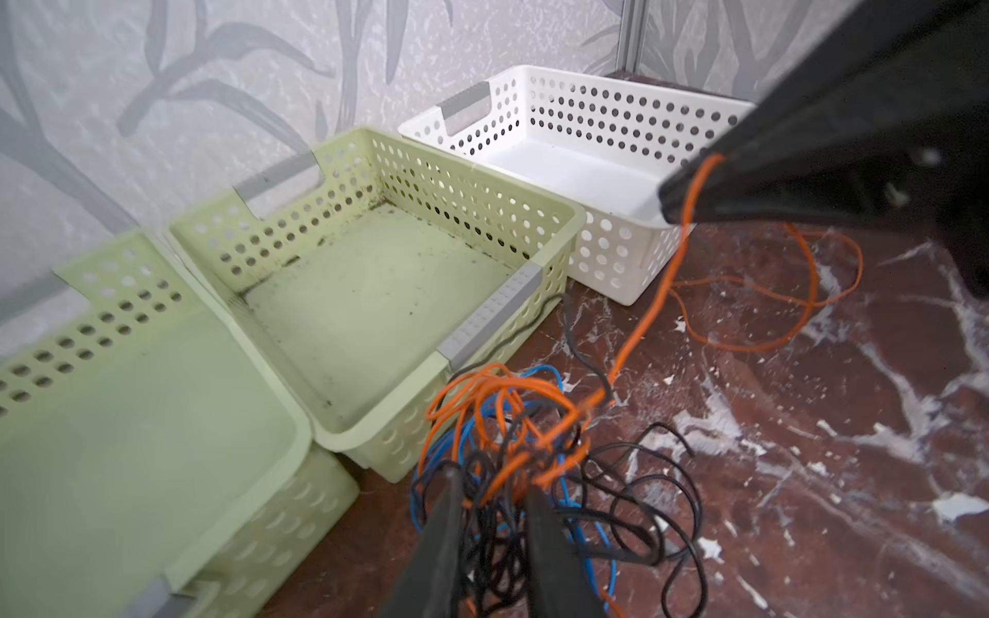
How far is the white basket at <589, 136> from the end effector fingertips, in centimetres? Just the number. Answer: 45
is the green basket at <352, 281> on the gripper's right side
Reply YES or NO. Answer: NO
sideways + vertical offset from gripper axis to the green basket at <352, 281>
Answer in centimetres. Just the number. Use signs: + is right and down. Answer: (-14, 5)
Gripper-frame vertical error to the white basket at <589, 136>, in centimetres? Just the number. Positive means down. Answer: -7
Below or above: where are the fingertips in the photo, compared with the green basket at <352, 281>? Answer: below
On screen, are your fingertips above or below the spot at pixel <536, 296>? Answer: below
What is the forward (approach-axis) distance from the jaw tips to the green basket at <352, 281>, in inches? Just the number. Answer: 10
